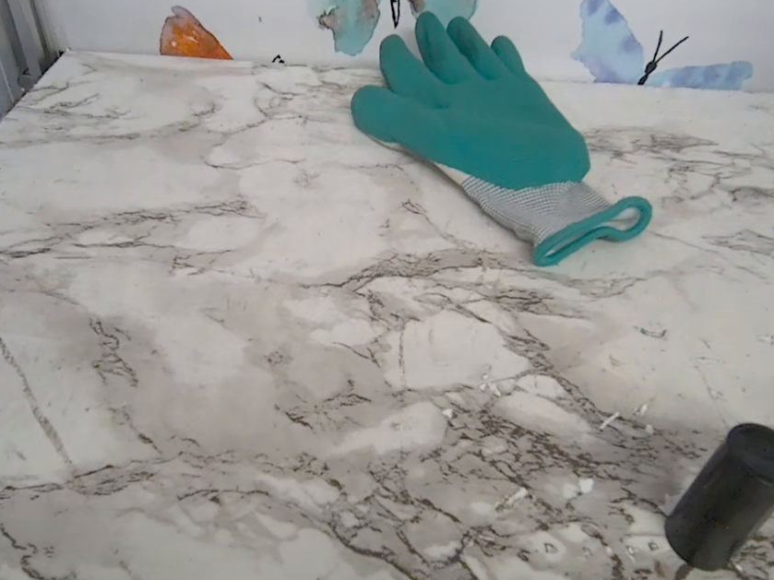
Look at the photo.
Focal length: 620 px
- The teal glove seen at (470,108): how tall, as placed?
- 0.022 m
